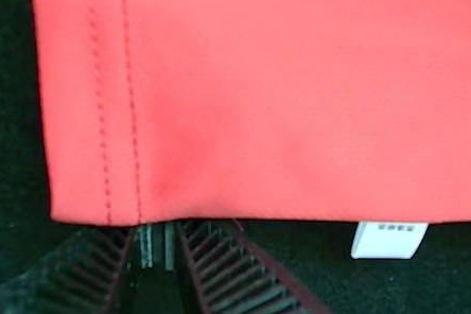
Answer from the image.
[request] Next: overall length of the white tag at (378, 240).
[reply] 1.6 centimetres.
[request] The white tag at (378, 240) and the red fabric at (267, 47): distance?
A: 3.0 centimetres
B: 5.3 centimetres
C: 1.7 centimetres
[reply] B
